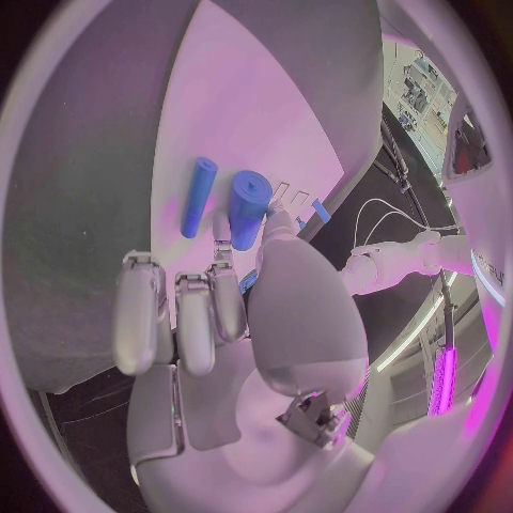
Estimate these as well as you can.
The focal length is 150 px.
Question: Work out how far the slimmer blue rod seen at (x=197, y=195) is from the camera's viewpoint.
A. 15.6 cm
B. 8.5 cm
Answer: B

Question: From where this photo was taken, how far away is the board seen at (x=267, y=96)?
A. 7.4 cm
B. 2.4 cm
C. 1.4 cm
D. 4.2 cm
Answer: A

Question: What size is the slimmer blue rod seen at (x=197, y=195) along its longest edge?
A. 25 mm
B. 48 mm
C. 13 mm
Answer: B

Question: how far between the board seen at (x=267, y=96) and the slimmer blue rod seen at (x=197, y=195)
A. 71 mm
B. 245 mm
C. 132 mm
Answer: A

